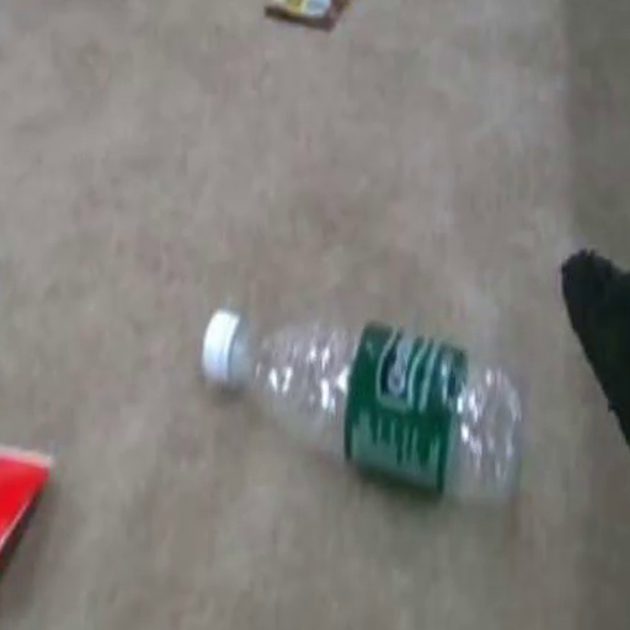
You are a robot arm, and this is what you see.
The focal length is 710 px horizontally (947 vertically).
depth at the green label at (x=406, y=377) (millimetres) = 366
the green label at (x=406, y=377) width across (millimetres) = 54
